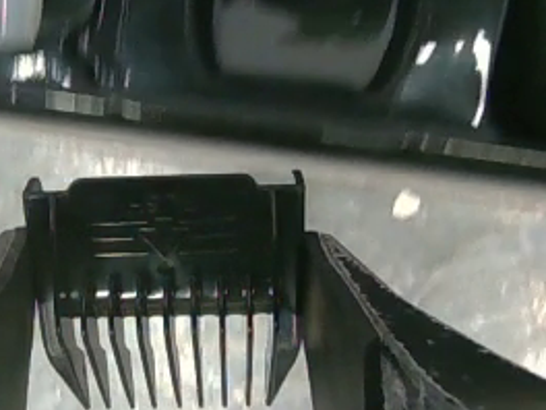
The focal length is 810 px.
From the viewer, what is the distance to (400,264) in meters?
0.244

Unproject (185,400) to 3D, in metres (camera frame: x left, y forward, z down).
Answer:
(0.028, 0.255, 0.060)

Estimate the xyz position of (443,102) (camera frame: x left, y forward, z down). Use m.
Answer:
(-0.037, 0.181, -0.023)

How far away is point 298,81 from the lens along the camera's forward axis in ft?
0.608

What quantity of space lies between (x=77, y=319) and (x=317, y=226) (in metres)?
0.130

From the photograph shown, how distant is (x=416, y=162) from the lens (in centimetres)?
18.2

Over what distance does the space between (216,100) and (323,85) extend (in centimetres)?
2.5

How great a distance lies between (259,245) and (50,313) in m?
0.048

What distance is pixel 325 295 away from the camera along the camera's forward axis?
0.396ft

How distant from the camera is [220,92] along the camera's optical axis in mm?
184

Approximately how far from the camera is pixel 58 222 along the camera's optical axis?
0.462ft

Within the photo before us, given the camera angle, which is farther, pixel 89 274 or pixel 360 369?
pixel 89 274

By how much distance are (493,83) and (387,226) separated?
7.1 cm

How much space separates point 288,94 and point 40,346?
10.5 centimetres

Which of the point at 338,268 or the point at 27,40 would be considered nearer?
the point at 338,268

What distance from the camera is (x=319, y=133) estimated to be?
0.182m

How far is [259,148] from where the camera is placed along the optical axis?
18.4 cm

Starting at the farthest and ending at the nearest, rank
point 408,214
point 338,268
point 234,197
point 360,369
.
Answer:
1. point 408,214
2. point 234,197
3. point 338,268
4. point 360,369

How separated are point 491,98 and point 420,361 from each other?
0.103 m

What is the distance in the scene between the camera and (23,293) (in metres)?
0.126

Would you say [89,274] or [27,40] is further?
[27,40]

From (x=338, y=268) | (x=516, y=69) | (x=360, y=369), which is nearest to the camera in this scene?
(x=360, y=369)

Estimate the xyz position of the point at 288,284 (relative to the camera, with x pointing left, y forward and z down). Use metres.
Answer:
(-0.002, 0.120, 0.011)
